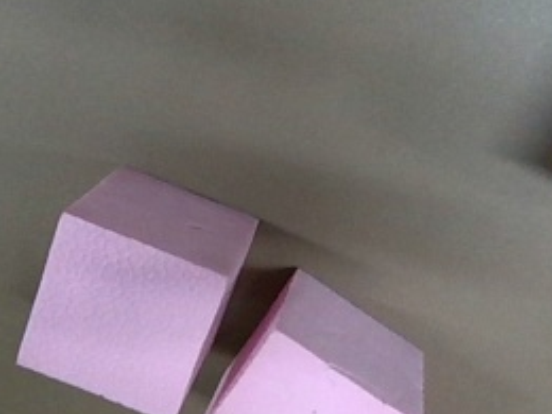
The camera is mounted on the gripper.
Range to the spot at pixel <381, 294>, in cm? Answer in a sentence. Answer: The spot at pixel <381, 294> appears at a camera distance of 33.0 centimeters.
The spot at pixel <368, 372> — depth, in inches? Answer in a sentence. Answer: The range from the camera to the spot at pixel <368, 372> is 11.4 inches.
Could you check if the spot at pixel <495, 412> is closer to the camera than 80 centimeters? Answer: yep
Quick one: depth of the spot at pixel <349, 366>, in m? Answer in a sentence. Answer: The z-distance from the camera to the spot at pixel <349, 366> is 0.287 meters.
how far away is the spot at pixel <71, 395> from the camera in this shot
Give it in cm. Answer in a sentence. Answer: The range from the camera to the spot at pixel <71, 395> is 36.9 centimeters.
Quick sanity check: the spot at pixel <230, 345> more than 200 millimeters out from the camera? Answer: yep
